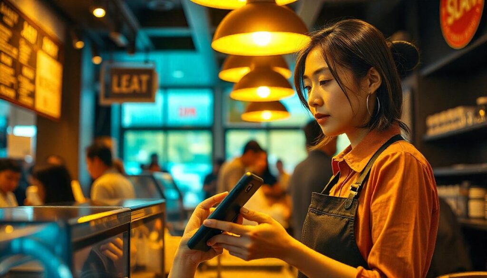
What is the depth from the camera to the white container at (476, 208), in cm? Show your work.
Opposite edges: (476, 199), (476, 218)
True span across the view ≈ 15.5 cm
Span in the image = 218 - 199 = 19 px
Focal length ≈ 470 px
Distance = focal length · true span / span in the image = 470 · 15.5 / 19 = 383.4 cm
